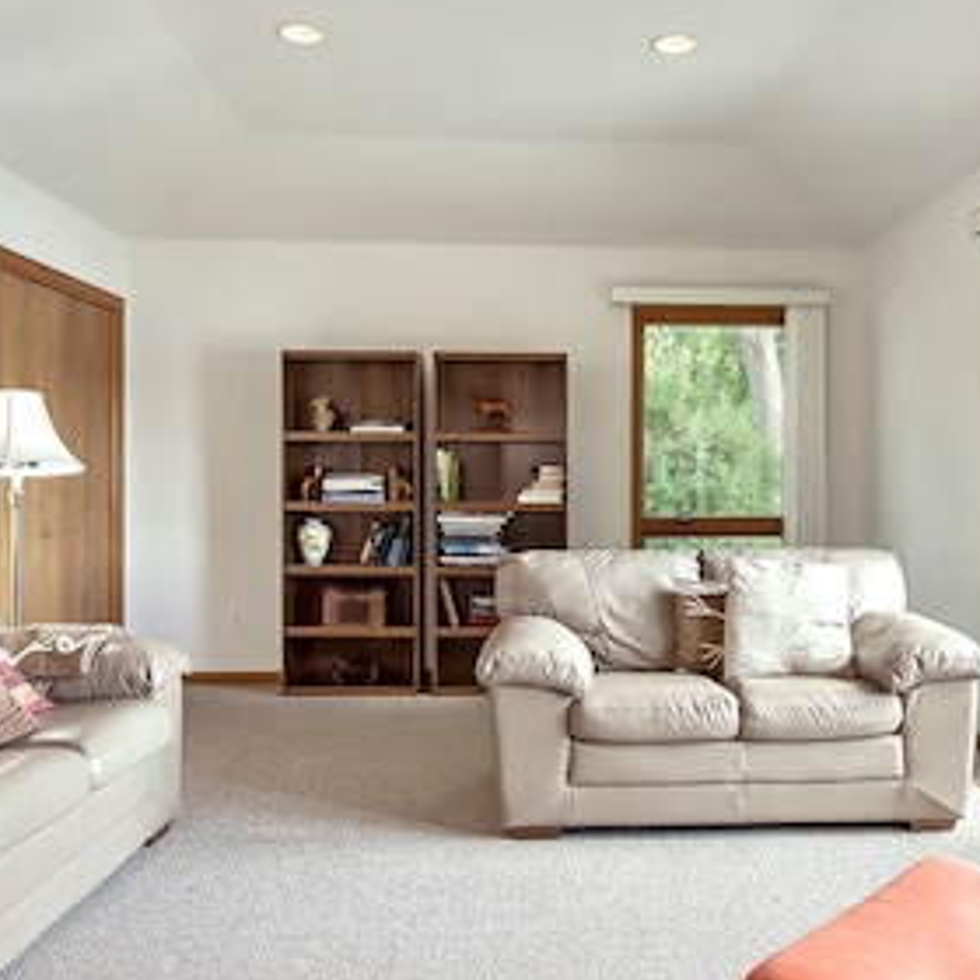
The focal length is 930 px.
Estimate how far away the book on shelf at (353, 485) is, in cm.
484.0
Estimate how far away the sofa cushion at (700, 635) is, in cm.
329.3
